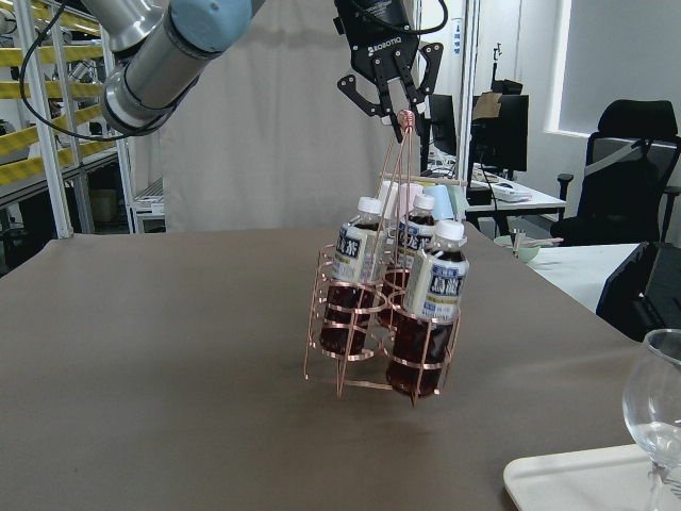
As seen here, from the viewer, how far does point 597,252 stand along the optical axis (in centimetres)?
152.8

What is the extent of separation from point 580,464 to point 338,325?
303mm

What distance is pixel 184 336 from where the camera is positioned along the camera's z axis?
831 mm

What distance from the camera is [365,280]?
590 millimetres

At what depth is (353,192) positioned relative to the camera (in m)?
2.070

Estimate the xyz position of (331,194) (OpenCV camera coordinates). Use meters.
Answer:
(-0.043, -0.250, 2.059)

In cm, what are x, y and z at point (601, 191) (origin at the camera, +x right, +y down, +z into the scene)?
(162.1, -39.2, 306.8)

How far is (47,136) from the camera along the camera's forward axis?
1.293 meters

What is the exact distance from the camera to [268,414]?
0.625m

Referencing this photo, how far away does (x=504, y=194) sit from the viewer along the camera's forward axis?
7.411ft

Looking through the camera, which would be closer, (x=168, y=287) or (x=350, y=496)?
(x=350, y=496)

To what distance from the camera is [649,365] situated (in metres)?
0.380

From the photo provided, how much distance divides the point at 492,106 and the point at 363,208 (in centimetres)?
184.1

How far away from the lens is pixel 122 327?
86.4 cm

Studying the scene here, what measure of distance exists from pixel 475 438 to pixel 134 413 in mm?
426

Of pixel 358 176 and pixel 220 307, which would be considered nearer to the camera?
pixel 220 307

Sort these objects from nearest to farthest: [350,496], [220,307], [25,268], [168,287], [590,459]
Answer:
1. [350,496]
2. [590,459]
3. [220,307]
4. [168,287]
5. [25,268]

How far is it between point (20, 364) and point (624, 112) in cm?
326.8

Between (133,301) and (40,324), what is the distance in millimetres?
160

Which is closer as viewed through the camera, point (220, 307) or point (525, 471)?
point (525, 471)

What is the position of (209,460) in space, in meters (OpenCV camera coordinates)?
(-0.148, 0.231, 0.550)

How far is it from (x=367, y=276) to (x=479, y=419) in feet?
0.748

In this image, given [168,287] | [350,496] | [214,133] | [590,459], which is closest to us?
[350,496]
